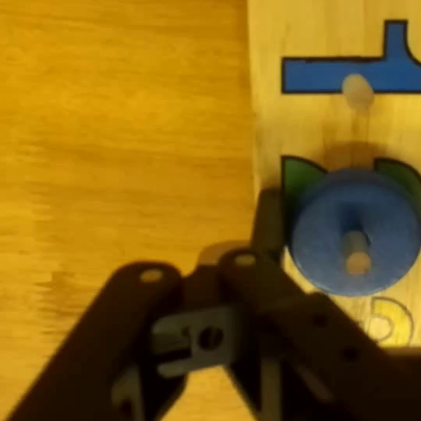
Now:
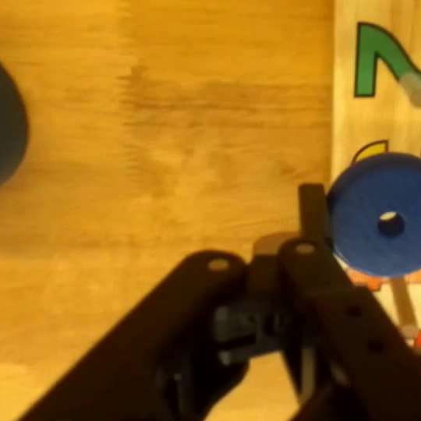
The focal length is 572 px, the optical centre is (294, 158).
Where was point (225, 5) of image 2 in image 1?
[164, 209]
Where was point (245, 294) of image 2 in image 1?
on the gripper
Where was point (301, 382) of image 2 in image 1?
on the gripper
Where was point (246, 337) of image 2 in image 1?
on the gripper
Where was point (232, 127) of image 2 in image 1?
hidden
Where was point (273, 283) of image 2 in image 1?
on the gripper
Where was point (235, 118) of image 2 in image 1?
hidden
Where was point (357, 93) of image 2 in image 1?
hidden
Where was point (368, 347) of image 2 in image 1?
on the gripper
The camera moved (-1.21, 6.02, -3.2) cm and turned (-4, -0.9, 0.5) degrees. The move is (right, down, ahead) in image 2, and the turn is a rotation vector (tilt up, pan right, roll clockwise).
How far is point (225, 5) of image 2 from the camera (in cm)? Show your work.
Same point in image 1: (164, 209)
Lens distortion: small
With the camera's turn undone = (164, 209) rotated by (4, 0.9, -0.5) degrees = (174, 170)
Shift in y = 170 - 5 = 165 px
Pixels from centre = 170 - 158 = 12 px
Depth = (focal length * move down - pixels from centre * move ahead) / shift = (572 * 6.02 - 12 * (-3.2)) / 165 = (3443.44 - (-38.4)) / 165 = 3481.84 / 165 = 21.1 cm
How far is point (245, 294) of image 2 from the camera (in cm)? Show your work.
Same point in image 1: it moves with the camera, so can't triangulate
Estimated depth ~ 11.5 cm
